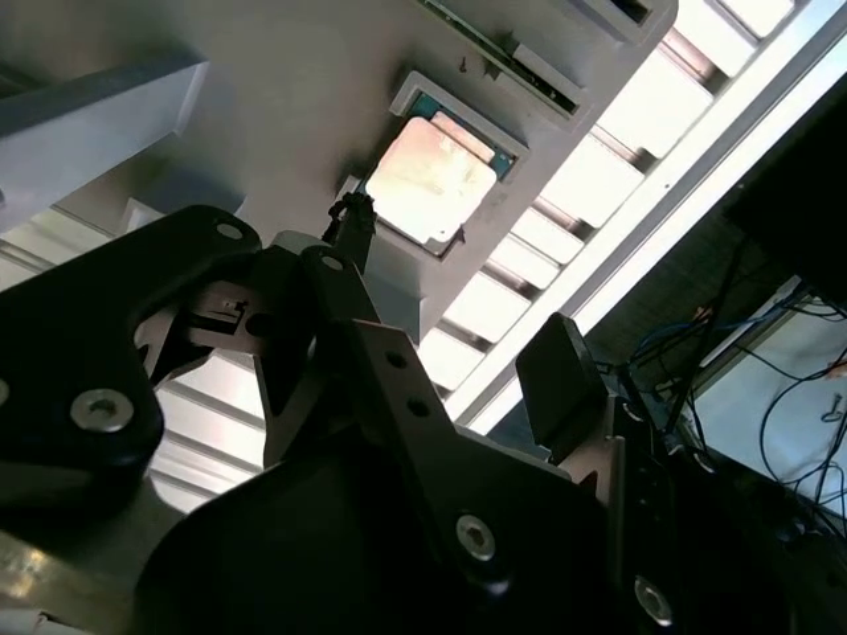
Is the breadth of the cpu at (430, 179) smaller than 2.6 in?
Yes
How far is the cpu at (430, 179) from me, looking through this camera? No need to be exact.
0.21 m
